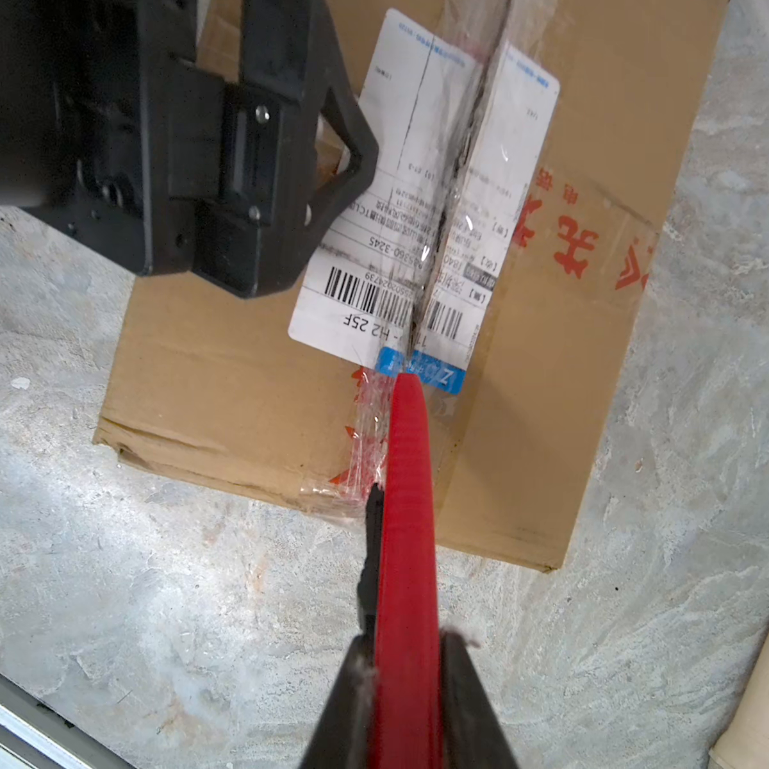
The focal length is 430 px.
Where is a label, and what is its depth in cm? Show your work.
Position in the image: (362, 292)
Edge pixels: (374, 367), (471, 57)
Size in pixels = √((471 - 374)² + (367 - 57)²) = 325 px
Physical size ≈ 12.6 cm
Depth = focal length × physical size / size in pixels = 430 × 12.6 / 325 = 16.7 cm
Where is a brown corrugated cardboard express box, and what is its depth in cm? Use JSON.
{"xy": [229, 407], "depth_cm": 16.4}
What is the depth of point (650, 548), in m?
0.376
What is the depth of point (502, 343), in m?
0.184
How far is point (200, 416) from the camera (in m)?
0.162
